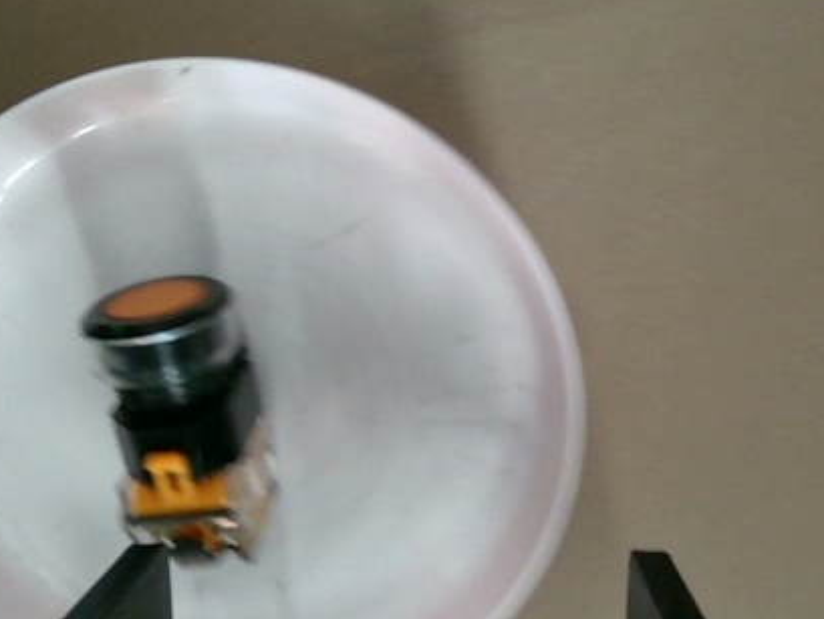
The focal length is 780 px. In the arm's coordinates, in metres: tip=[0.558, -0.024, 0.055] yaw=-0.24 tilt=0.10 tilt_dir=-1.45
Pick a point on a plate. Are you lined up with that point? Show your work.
Plate: at (414, 404)
Going straight down, the gripper lands at: (410, 451)
Offset right in the image ≈ 0.002 m
Offset up in the image ≈ 0.014 m
Image right, in the arm's axes = (cos(yaw), sin(yaw)) = (cos(-0.24), sin(-0.24)) = (0.971, -0.238)
Image up, in the arm's axes = (-sin(yaw), cos(yaw)) = (0.238, 0.971)
Move = offset right × image right + offset up × image up = 0.002 × (0.971, -0.238) + 0.014 × (0.238, 0.971) = (0.005, 0.013) m
Goal = tip + move = (0.558, -0.024) + (0.005, 0.013) = (0.563, -0.011) m
Length of the move = √(0.005² + 0.013²) = 0.014 m
Lined up (within 0.02 m)? 0.014 < 0.02, so yes
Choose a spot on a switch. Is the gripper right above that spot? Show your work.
Switch: at (172, 404)
Going straight down, the gripper lands at: (410, 451)
Offset right in the image ≈ -0.054 m
Offset up in the image ≈ 0.028 m
Image right, in the arm's axes = (cos(yaw), sin(yaw)) = (cos(-0.24), sin(-0.24)) = (0.971, -0.238)
Image up, in the arm's axes = (-sin(yaw), cos(yaw)) = (0.238, 0.971)
Move = offset right × image right + offset up × image up = -0.054 × (0.971, -0.238) + 0.028 × (0.238, 0.971) = (-0.046, 0.040) m
Goal = tip + move = (0.558, -0.024) + (-0.046, 0.040) = (0.512, 0.016) m
Length of the move = √((-0.046)² + 0.040²) = 0.061 m
Lined up (within 0.02 m)? 0.061 ≥ 0.02, so no
